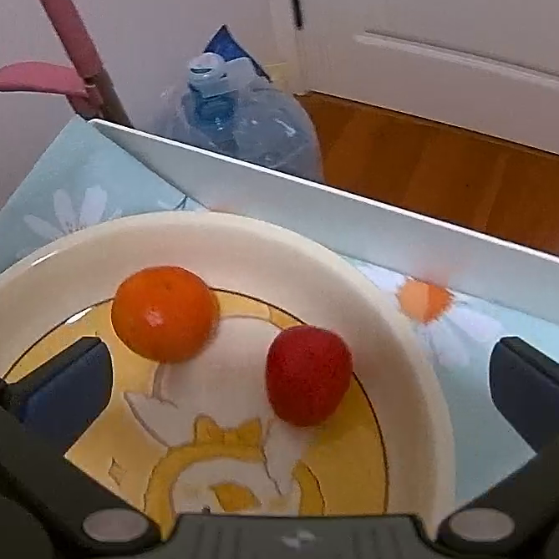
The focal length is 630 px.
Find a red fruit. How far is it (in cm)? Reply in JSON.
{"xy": [308, 368], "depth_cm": 20.5}
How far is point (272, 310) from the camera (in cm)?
24.7
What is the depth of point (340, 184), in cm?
132.2
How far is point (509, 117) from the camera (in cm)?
128.0
